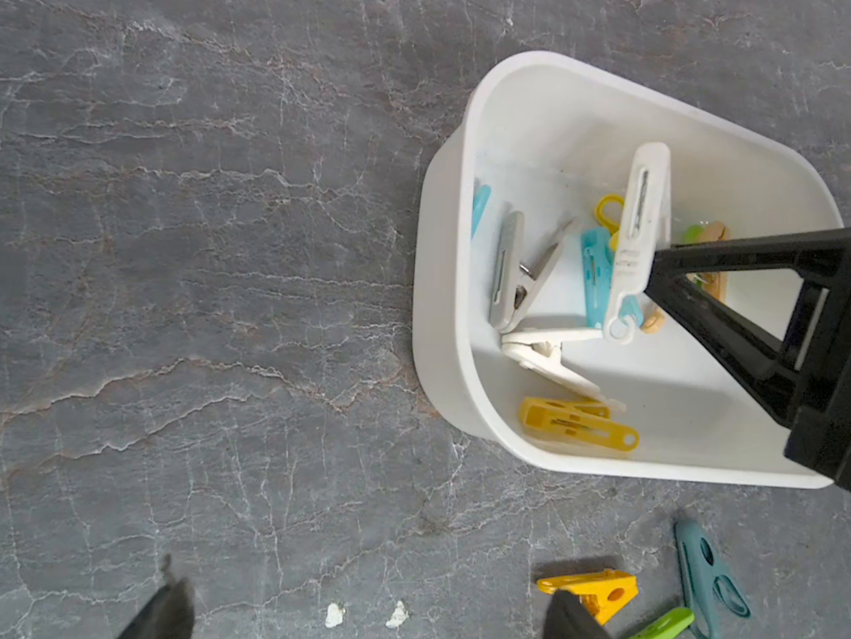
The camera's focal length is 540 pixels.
For the gripper to line up with the white storage box at pixel x=556, y=124, what vertical move in the gripper's own frame is needed?
A. 4.1 cm up
B. 4.1 cm down
-> A
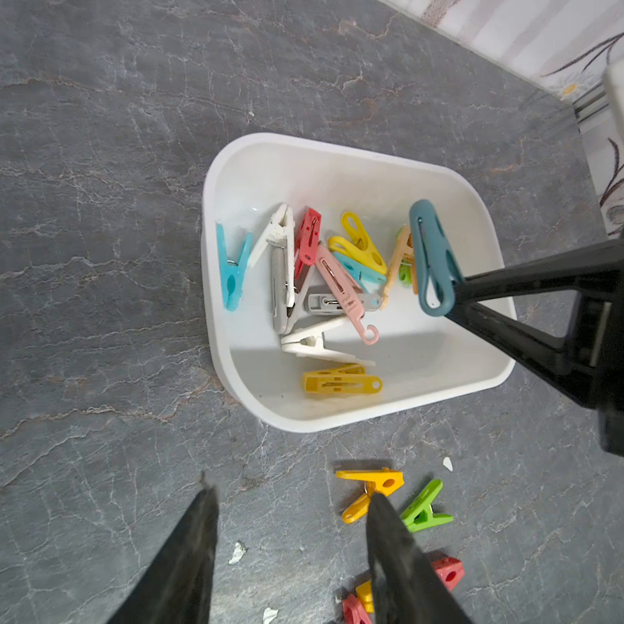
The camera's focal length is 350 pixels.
For the gripper to line up with the green clothespin at pixel x=420, y=518, what vertical move in the gripper's own frame is needed?
A. 16.8 cm up
B. 16.8 cm down
-> B
